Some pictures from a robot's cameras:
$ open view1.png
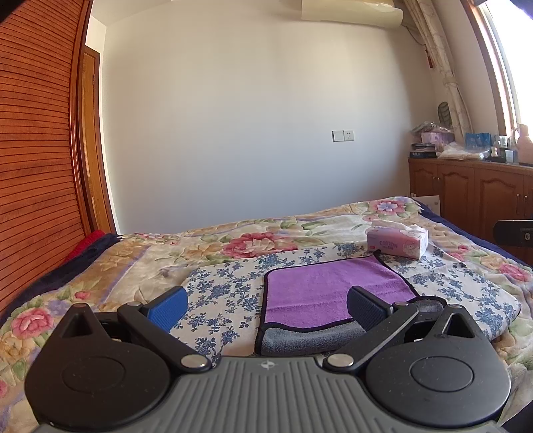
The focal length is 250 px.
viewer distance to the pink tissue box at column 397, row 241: 56.3 centimetres
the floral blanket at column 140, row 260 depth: 76.9 centimetres
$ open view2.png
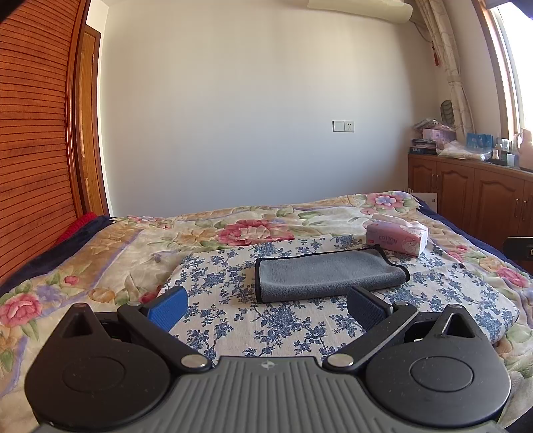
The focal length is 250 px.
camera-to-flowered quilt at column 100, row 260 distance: 59.9 centimetres
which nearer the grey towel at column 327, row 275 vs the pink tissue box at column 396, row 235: the grey towel
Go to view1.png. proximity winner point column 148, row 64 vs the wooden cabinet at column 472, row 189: the wooden cabinet at column 472, row 189
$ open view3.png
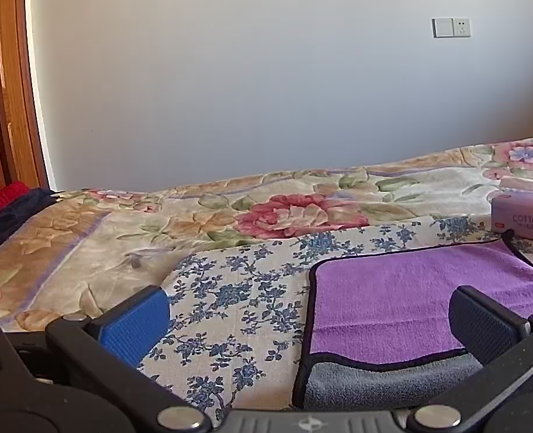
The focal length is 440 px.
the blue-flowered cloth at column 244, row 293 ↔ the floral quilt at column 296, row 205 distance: 40.9 centimetres
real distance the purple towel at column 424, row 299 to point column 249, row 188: 67.2 centimetres
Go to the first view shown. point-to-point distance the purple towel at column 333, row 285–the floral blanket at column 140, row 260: 64.0 centimetres
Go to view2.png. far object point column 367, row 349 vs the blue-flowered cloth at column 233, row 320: the blue-flowered cloth at column 233, row 320
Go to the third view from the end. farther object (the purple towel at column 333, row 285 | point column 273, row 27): point column 273, row 27
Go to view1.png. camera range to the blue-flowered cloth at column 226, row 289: 53.6 centimetres
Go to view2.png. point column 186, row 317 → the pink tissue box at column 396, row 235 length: 50.1 centimetres
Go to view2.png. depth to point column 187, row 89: 153.0 centimetres
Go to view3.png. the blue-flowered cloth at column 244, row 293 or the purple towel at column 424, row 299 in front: the purple towel
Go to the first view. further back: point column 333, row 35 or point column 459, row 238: point column 333, row 35
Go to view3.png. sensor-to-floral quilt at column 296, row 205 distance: 93.1 centimetres
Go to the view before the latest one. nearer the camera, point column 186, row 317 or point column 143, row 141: point column 186, row 317
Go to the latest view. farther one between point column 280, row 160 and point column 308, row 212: point column 280, row 160
